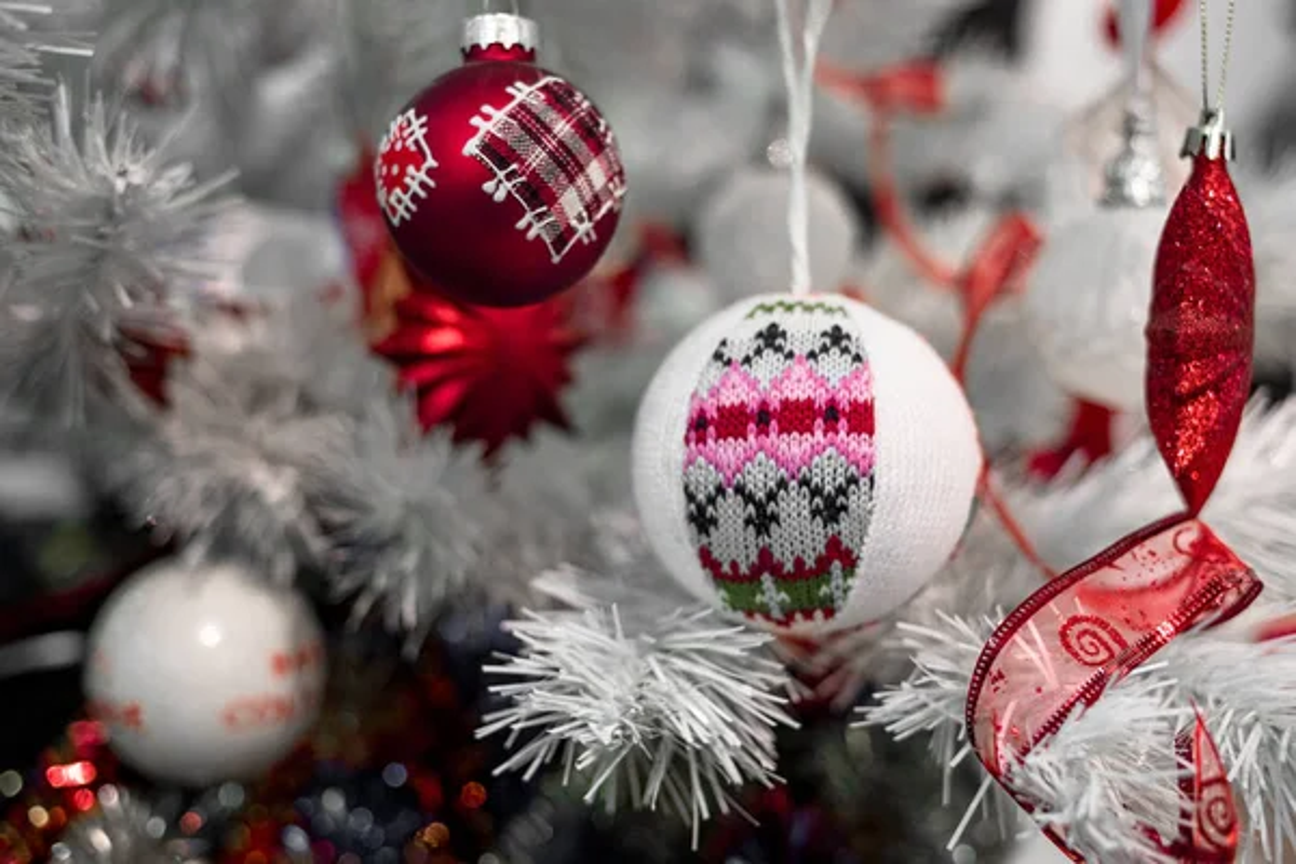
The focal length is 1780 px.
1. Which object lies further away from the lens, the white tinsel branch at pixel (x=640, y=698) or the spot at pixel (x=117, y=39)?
the spot at pixel (x=117, y=39)
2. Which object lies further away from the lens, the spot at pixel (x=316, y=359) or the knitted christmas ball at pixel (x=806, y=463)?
the spot at pixel (x=316, y=359)
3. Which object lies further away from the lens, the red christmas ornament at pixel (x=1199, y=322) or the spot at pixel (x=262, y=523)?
the spot at pixel (x=262, y=523)
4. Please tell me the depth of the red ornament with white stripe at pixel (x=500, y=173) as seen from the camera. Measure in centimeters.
43.1 centimeters
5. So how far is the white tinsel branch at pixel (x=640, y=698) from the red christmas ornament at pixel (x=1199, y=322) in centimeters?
16.3 centimeters
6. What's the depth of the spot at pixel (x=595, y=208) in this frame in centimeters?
44.3 centimeters
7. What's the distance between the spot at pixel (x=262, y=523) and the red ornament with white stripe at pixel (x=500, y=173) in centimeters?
17.0 centimeters
